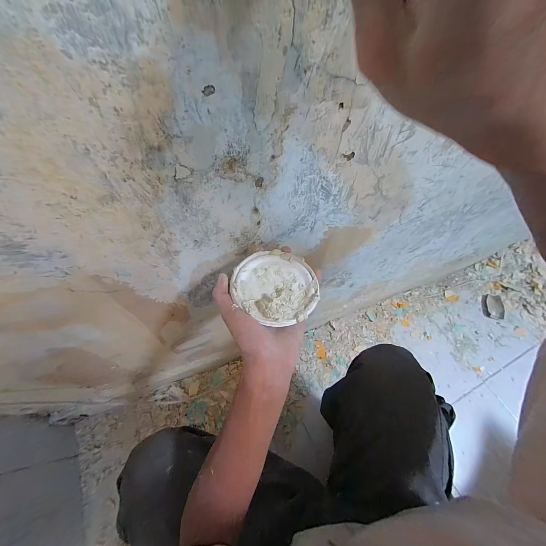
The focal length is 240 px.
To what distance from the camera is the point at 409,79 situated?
0.099 meters

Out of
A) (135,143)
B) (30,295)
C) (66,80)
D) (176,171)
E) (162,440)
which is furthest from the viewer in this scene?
(162,440)

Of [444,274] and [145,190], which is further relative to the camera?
[444,274]

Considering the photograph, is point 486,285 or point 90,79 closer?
point 90,79

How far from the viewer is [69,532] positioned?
582mm

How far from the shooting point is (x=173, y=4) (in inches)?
5.32

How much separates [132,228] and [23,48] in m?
0.141

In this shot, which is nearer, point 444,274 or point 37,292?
point 37,292

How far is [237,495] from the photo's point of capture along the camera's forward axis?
0.275 meters

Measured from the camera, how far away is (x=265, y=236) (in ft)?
1.147

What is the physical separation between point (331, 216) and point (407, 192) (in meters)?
0.138

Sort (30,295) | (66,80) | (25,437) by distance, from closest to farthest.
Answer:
(66,80), (30,295), (25,437)

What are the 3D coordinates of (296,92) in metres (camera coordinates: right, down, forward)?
(0.019, -0.150, 0.200)

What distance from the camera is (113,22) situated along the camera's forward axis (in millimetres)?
132

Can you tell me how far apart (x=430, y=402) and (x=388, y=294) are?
599mm

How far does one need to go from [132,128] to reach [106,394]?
78.8 cm

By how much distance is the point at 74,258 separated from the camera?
0.826 ft

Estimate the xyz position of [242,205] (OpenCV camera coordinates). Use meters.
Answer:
(-0.036, -0.079, 0.280)

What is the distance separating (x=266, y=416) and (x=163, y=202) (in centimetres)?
24.6

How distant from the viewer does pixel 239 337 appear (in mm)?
259

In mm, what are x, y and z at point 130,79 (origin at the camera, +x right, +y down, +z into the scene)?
(-91, -124, 154)

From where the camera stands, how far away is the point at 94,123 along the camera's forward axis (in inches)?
6.52

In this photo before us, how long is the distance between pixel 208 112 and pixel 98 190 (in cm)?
11.3
